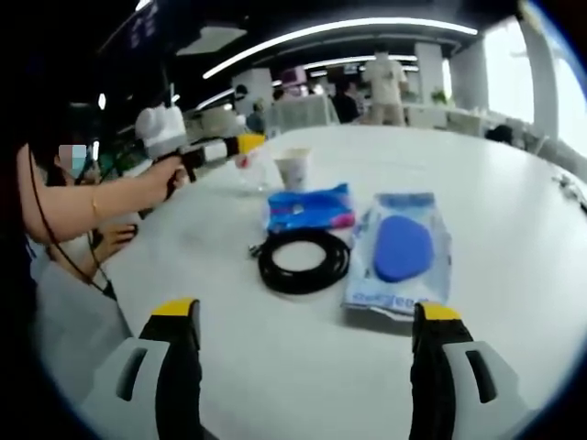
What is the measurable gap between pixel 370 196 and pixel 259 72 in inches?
243.84

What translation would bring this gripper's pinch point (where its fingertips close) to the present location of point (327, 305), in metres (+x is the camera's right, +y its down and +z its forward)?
(0.015, 0.032, 0.054)

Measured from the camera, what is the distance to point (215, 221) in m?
0.362

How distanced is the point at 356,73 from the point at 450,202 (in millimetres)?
3264

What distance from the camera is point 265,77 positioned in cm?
475.4

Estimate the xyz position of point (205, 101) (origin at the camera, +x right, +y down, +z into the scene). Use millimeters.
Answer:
(-2942, -3604, 4628)

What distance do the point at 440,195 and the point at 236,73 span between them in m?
6.316

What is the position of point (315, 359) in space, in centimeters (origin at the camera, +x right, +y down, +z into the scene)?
(1.2, 12.2, 13.6)

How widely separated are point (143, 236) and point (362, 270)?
50.8cm

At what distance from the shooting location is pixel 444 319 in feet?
0.240

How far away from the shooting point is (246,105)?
3.001 metres

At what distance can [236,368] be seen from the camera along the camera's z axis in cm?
13.5

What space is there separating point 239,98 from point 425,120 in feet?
10.266

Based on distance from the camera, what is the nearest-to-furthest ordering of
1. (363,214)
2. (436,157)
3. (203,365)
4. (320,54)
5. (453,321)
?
(453,321), (203,365), (363,214), (436,157), (320,54)

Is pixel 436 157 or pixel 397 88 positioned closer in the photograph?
pixel 436 157

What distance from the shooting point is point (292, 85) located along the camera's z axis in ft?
9.413

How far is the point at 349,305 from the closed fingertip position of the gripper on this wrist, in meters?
0.045

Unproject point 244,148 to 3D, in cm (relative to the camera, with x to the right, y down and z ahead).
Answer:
(-9.4, -11.4, 29.4)

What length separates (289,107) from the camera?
144.4 cm

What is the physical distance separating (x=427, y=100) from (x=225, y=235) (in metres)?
5.646

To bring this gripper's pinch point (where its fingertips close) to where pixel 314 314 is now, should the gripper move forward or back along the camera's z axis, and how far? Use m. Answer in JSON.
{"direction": "forward", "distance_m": 0.048}

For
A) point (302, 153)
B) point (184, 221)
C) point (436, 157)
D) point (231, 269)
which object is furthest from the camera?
point (436, 157)

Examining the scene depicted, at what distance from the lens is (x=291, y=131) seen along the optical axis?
107.8 cm

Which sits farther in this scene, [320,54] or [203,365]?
[320,54]

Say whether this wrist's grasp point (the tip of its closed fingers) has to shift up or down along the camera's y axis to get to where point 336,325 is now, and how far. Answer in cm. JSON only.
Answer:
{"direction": "down", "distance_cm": 4.5}

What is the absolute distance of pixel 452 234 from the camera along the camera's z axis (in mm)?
216
